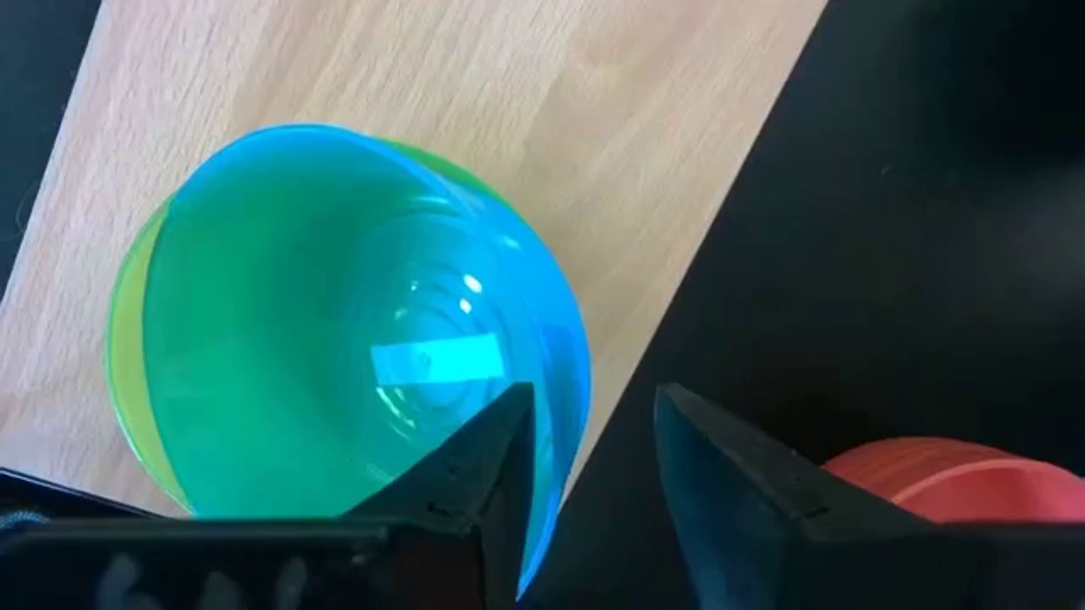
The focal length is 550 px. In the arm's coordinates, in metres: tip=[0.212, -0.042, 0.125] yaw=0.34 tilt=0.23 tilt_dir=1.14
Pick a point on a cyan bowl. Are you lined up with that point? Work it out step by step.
Cyan bowl: pixel (365, 322)
Spot straight below the gripper: (537, 319)
Offset right in the picture ~ -0.057 m
Offset up in the picture ~ 0.003 m
Picture right, in the arm's axes = (cos(yaw), sin(yaw)) = (cos(0.34), sin(0.34)) = (0.943, 0.333)
Picture up, in the arm's axes = (-sin(yaw), cos(yaw)) = (-0.333, 0.943)
Move = offset right * picture right + offset up * picture up = -0.057 * (0.943, 0.333) + 0.003 * (-0.333, 0.943) = (-0.055, -0.016) m
New position = tip + move = (0.212, -0.042) + (-0.055, -0.016) = (0.157, -0.058) m
Length of the move = sqrt((-0.055)**2 + (-0.016)**2) = 0.057 m
Lined up (within 0.02 m)? 0.057 >= 0.02, so no
